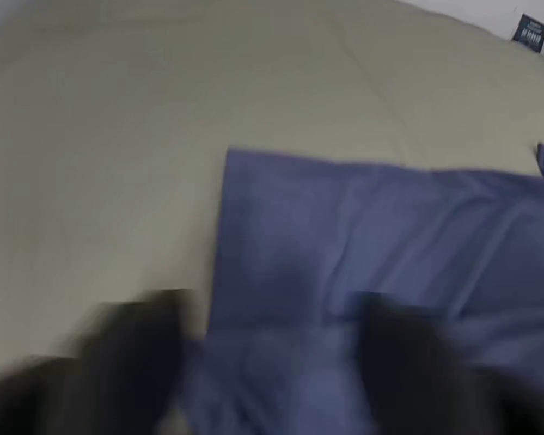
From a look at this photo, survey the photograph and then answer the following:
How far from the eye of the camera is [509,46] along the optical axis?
0.72 meters

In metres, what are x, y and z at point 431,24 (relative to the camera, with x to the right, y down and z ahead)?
(0.439, -0.508, 0.652)

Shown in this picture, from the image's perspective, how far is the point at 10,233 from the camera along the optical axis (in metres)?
0.22

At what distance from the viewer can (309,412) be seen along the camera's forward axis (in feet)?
0.58

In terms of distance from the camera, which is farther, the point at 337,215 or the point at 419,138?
the point at 419,138

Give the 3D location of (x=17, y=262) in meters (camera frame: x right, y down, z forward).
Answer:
(-0.216, 0.049, 0.207)

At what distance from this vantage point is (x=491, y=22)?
0.81 m

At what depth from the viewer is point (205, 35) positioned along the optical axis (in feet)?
1.42

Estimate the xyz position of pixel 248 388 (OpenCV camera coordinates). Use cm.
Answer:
(-1.5, 11.3, 18.5)

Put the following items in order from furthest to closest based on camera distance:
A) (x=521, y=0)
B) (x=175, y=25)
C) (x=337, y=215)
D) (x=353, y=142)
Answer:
(x=521, y=0) → (x=175, y=25) → (x=353, y=142) → (x=337, y=215)

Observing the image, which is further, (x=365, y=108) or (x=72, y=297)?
(x=365, y=108)

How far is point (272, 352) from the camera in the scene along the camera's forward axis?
19.6cm

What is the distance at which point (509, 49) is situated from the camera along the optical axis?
697 millimetres

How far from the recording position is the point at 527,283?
22.6cm

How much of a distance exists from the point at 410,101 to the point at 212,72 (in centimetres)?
28.4

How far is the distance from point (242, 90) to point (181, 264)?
23.2 centimetres

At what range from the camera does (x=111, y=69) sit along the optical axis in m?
0.36

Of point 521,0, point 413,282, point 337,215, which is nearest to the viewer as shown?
point 413,282

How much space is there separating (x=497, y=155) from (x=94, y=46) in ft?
2.10

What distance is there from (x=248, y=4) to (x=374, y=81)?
13.85 inches

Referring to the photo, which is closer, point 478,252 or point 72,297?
point 72,297

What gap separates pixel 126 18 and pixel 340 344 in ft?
2.01

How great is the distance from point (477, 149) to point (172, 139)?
15.28 inches
